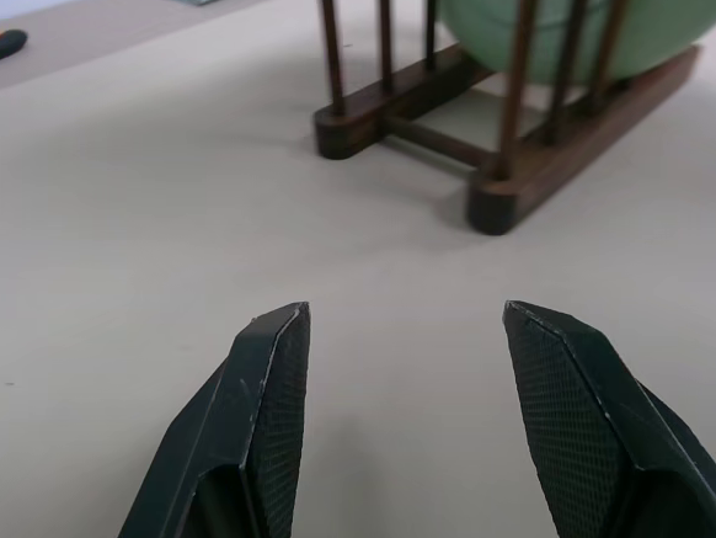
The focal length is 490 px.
Point (436, 70) is how far from the camera? In cm, please. Tell me briefly. Answer: Maybe 28.0 cm.
Can you measure point (688, 42) to the rack at pixel (512, 164)? In cm, please. Tell me briefly. Answer: Around 11.2 cm, point to point.
Kindly provide the distance between point (676, 46) and point (436, 70). In cm, please. Tell me briefly. Answer: Estimated: 11.8 cm.
